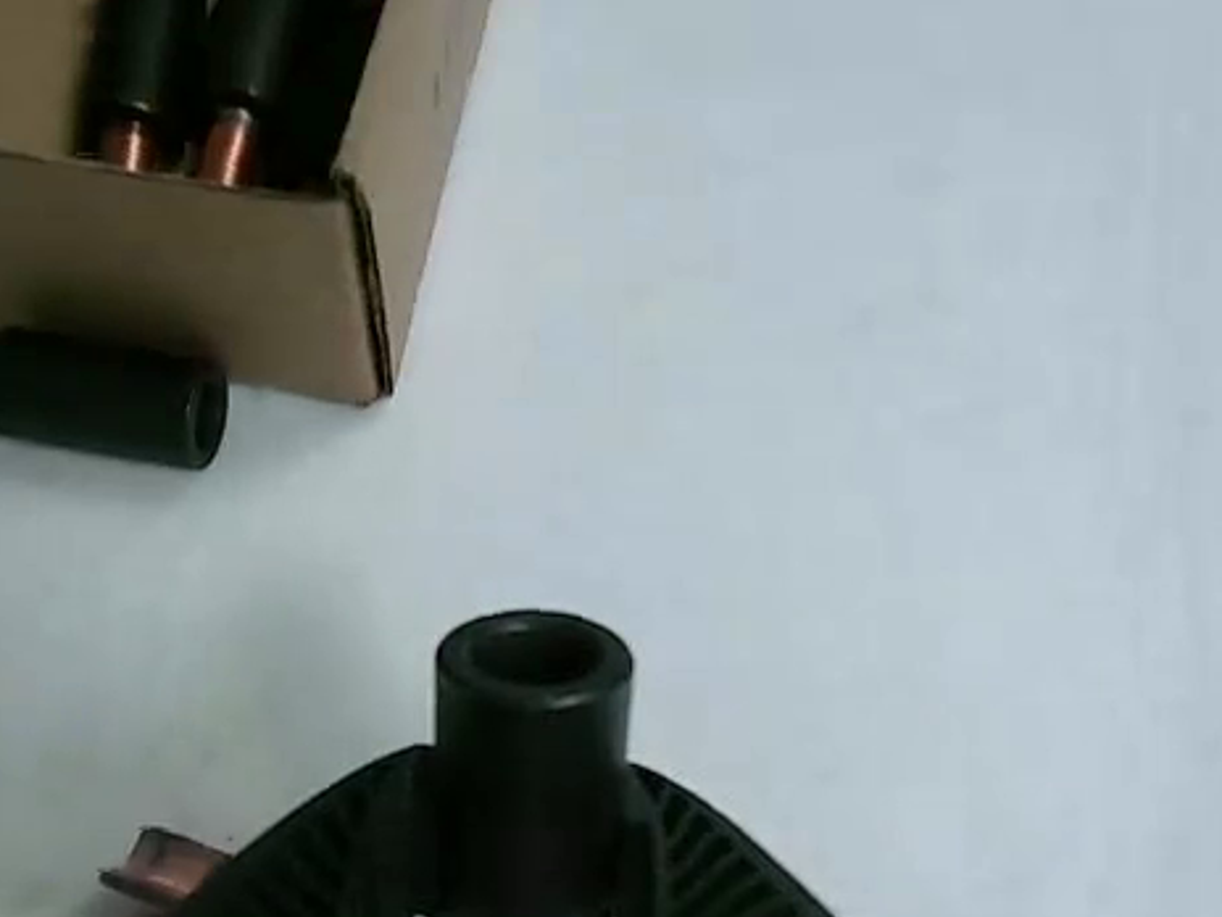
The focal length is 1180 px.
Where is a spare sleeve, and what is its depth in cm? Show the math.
Position in the image: (104, 399)
Edges: (92, 455), (112, 341)
Size in the image = sqrt((112 - 92)**2 + (455 - 341)**2) = 116 px
True size ~ 1.8 cm
Depth = focal length * true size / size in the image = 1180 * 1.8 / 116 = 18.3 cm
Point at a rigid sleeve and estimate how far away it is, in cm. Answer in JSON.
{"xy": [530, 699], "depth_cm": 11.5}
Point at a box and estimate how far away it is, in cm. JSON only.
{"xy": [38, 238], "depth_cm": 17.2}
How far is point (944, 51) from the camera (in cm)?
22.8
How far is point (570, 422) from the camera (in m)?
0.197
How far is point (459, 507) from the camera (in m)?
0.191
